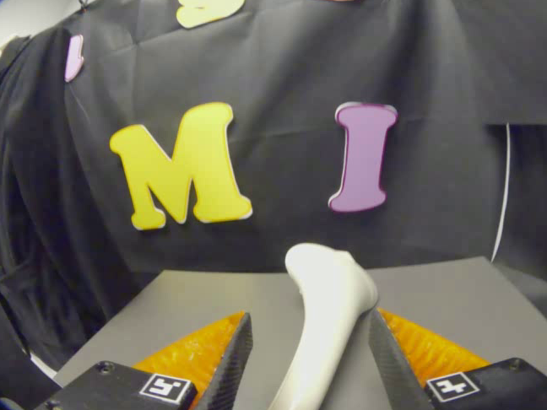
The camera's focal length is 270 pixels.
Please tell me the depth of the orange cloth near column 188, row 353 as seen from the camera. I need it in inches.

Roughly 3.8 in from the viewpoint.

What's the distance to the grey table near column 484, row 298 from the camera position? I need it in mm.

About 231 mm.

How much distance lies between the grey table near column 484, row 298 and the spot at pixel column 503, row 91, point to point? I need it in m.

Roughly 0.477 m in a straight line.

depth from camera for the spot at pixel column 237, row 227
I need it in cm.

The camera is 71.0 cm from the spot at pixel column 237, row 227.

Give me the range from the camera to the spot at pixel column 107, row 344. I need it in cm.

Approximately 25.0 cm.

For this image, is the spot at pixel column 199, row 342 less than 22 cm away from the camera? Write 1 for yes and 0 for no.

1

